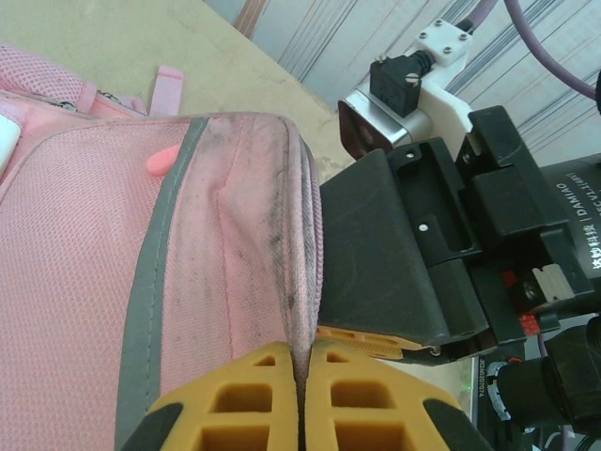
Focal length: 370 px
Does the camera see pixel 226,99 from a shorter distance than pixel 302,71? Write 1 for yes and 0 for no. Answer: 1
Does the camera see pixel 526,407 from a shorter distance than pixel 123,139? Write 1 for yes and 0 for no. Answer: 0
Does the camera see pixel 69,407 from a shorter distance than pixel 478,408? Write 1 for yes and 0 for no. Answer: 1
